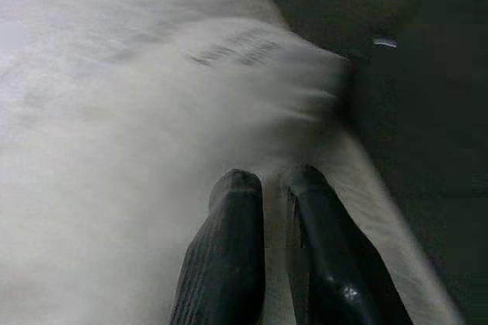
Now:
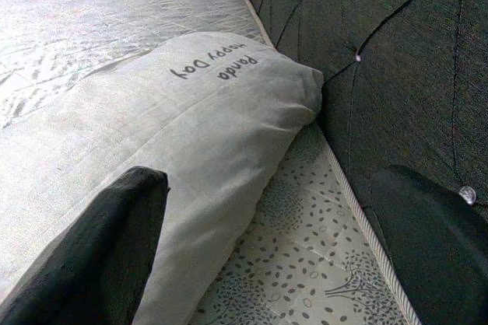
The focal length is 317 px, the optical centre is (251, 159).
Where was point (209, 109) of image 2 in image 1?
[235, 97]
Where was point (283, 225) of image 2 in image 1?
hidden
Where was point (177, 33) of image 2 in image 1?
[190, 20]
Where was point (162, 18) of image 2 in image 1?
[173, 5]
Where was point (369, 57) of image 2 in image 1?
[399, 40]
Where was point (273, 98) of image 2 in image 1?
[299, 85]
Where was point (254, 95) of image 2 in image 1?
[278, 82]
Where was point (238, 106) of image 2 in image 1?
[264, 93]
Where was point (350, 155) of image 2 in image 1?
[376, 143]
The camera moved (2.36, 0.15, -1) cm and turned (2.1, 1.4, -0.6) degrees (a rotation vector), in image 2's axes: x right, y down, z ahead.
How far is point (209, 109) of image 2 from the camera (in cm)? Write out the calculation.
In image 1: (235, 97)
Lens distortion: small
Without the rotation = (235, 97) rotated by (-2.1, -1.4, 0.6) degrees = (228, 109)
Parallax in x = 228 − 209 = 19 px
Pixels from centre = 228 − 251 = -23 px
Depth = (focal length × move right − pixels from centre × move ahead) / parallax = (317 × 2.36 − (-23) × (-1)) / 19 = (748.12 − 23) / 19 = 725.12 / 19 = 38.2 cm
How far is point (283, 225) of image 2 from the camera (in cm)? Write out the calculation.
In image 1: hidden, so can't triangulate
Estimated depth ≈ 44.9 cm
